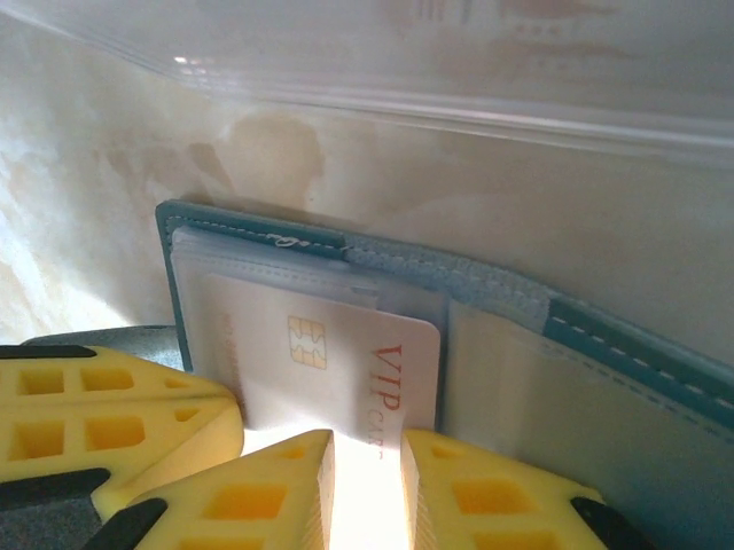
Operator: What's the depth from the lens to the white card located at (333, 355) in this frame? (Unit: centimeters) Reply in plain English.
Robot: It's roughly 9.1 centimetres from the lens.
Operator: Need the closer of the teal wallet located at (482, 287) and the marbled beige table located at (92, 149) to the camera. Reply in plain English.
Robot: The teal wallet, by the look of it.
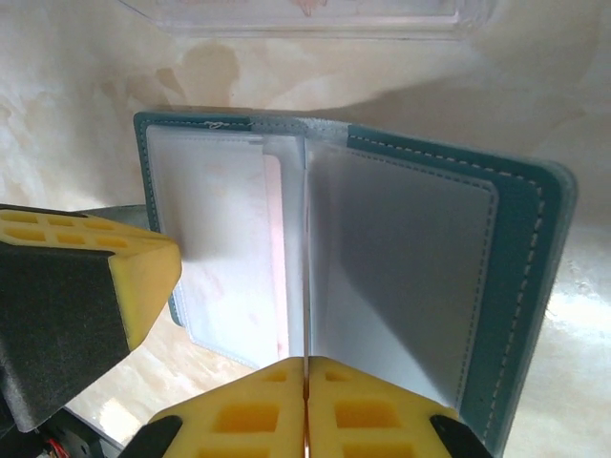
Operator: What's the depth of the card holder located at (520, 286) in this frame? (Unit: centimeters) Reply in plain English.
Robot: It's roughly 9.6 centimetres from the lens.
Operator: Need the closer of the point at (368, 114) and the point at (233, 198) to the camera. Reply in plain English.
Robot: The point at (368, 114), by the look of it.
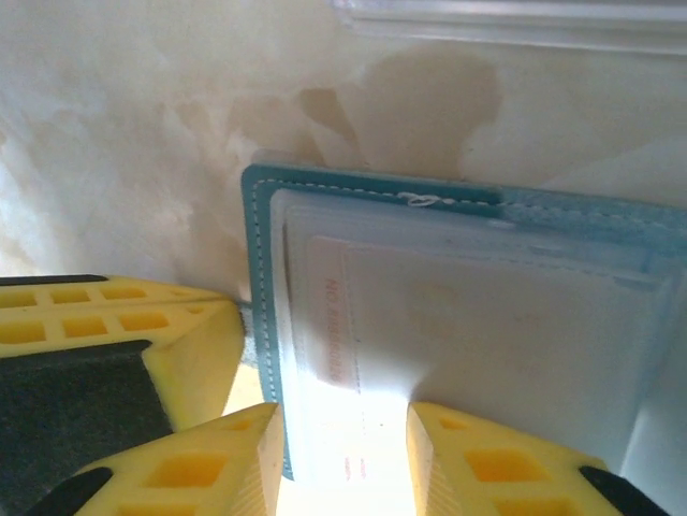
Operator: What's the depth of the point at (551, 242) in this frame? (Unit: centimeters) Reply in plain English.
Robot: It's roughly 7.2 centimetres from the lens.
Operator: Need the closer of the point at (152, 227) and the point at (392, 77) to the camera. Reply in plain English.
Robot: The point at (392, 77), by the look of it.
